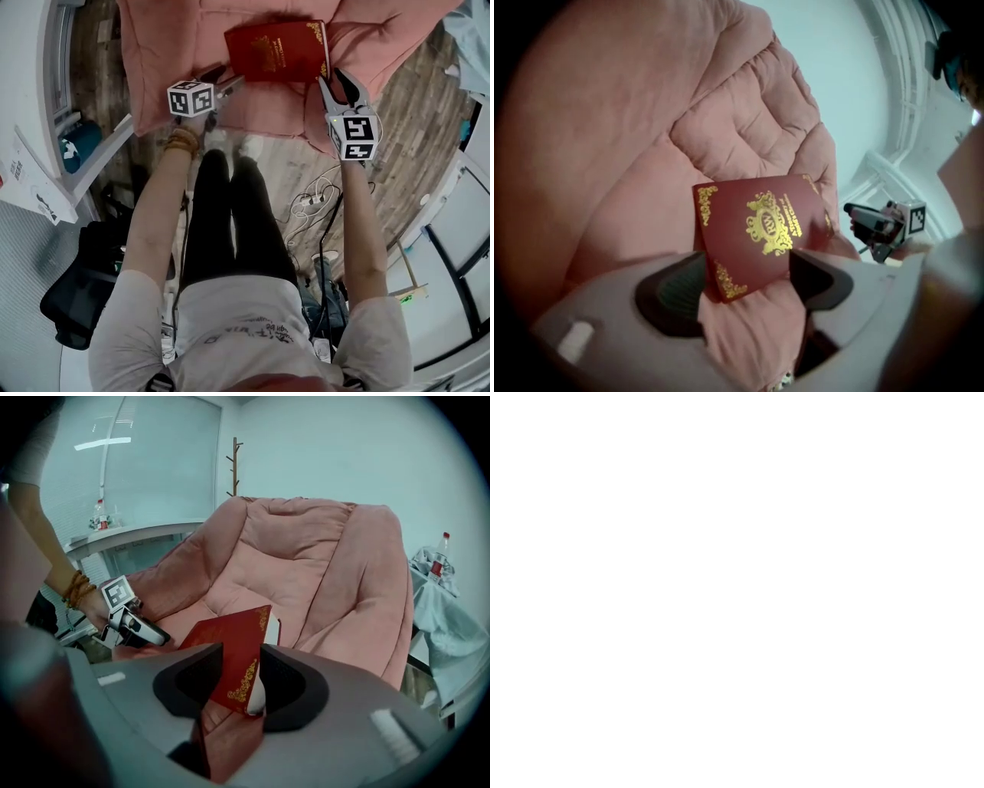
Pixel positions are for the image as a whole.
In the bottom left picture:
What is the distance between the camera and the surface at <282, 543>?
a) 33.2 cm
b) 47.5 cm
a)
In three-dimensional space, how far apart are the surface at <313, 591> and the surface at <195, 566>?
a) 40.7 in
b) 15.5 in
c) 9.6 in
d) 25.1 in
b)
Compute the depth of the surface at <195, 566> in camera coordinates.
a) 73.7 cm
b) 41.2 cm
b)
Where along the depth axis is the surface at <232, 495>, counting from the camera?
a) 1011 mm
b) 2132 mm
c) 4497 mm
a)
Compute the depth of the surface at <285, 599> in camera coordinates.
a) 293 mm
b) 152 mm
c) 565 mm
a)
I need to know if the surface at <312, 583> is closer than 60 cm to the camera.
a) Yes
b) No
a)
